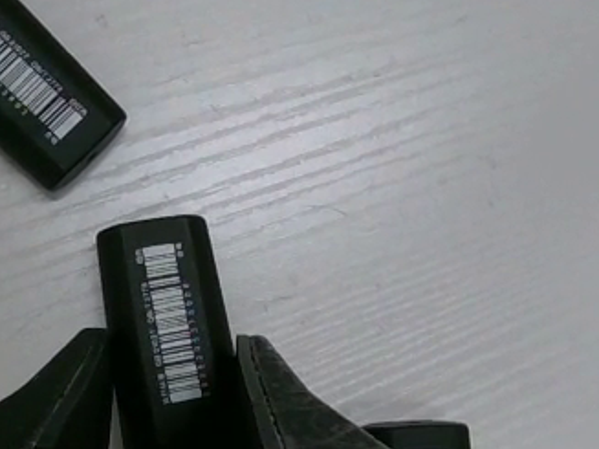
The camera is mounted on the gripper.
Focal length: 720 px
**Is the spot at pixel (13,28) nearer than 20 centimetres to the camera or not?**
Yep

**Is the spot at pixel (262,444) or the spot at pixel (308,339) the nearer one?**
The spot at pixel (262,444)

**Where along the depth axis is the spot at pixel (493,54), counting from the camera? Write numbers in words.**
Eighteen centimetres

